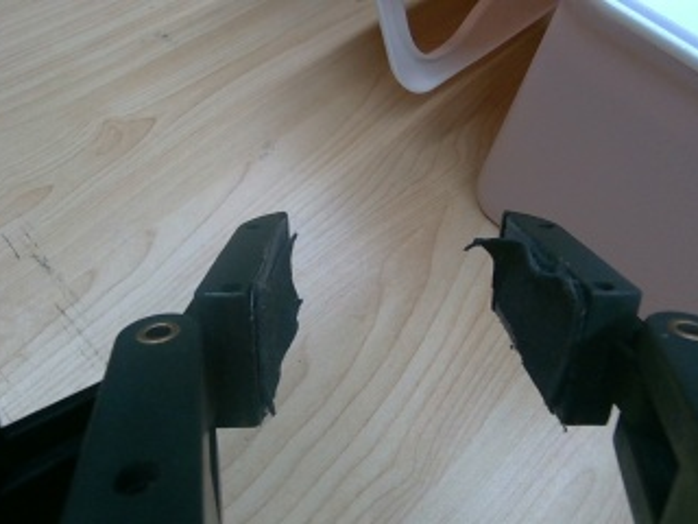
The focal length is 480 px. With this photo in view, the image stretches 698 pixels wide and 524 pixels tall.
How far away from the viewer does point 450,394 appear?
0.711 ft

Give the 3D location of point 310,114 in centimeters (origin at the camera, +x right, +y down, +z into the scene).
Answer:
(-2.3, -9.0, 28.9)

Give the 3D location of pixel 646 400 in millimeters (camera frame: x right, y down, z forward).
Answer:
(46, 21, 71)

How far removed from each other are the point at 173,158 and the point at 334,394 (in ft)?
0.517

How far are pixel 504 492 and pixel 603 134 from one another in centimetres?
15.2

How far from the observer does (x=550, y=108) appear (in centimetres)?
18.8

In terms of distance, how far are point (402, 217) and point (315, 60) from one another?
0.131 meters

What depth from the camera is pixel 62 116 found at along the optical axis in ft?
0.898

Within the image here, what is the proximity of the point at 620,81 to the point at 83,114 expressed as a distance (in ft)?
0.896

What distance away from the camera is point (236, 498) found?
19.1cm

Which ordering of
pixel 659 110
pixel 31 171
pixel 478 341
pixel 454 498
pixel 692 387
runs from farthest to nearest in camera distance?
1. pixel 31 171
2. pixel 478 341
3. pixel 454 498
4. pixel 659 110
5. pixel 692 387

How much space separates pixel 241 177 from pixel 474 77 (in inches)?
6.75

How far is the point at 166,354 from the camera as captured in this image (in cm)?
7.1

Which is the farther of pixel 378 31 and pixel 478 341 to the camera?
pixel 378 31

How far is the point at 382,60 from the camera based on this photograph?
0.317m

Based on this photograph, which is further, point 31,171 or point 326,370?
point 31,171

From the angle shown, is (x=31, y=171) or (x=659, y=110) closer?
(x=659, y=110)

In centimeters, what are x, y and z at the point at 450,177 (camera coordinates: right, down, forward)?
(5.9, -4.9, 27.4)

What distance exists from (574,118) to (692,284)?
83mm

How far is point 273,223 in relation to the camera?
109mm

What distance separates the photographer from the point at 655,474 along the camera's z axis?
0.067 m

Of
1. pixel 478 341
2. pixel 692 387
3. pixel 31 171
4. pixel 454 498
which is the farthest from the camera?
pixel 31 171

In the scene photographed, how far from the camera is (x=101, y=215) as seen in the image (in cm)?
24.6
